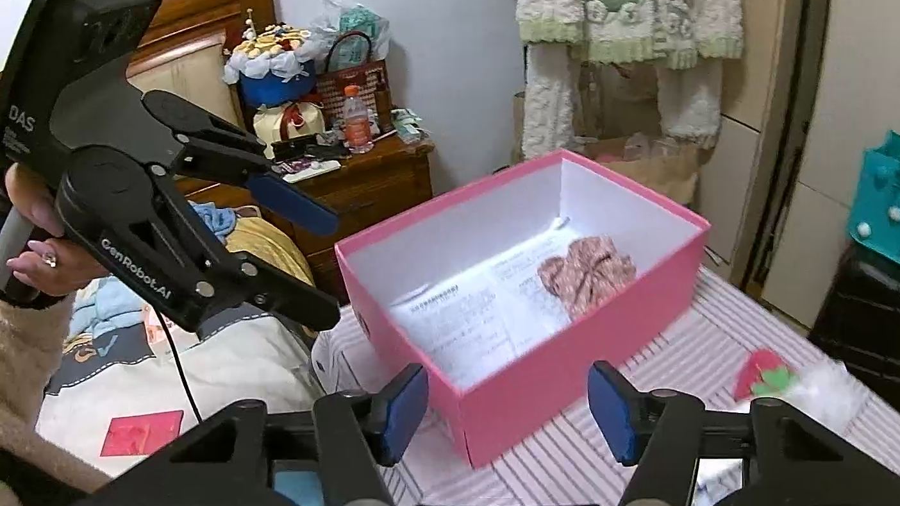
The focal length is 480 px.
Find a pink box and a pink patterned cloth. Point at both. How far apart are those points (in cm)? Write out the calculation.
Pink box: pixel (454, 260), depth ≈ 51.5 cm
Pink patterned cloth: pixel (593, 271), depth ≈ 48.1 cm
Gap across the image ≈ 14.5 cm
Depth gap = 51.5 - 48.1 = 3.4 cm
Straight-line distance = sqrt(gap across the image^2 + depth gap^2) = sqrt(14.5^2 + 3.4^2) = 14.9 cm
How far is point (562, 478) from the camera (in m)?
0.348
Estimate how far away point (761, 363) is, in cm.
37.8
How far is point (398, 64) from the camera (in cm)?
138.6
